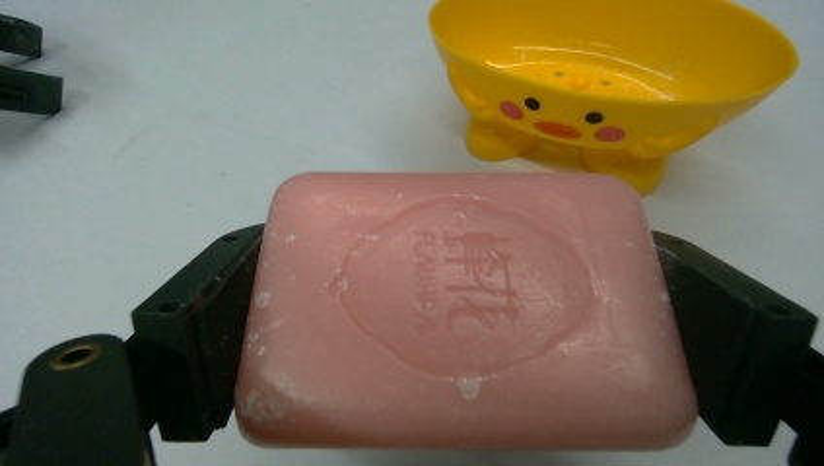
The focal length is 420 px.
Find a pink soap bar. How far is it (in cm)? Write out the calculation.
Location: (461, 325)
Endpoints: (251, 310), (669, 310)
Size in pixels = 669 − 251 = 418 px
Actual size ≈ 7.1 cm
Depth = focal length × actual size ÷ size in pixels = 420 × 7.1 ÷ 418 = 7.1 cm
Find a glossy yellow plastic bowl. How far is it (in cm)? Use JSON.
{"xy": [611, 78], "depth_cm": 18.1}
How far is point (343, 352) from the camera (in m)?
0.07
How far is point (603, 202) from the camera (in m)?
0.08
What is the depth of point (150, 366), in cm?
6.4
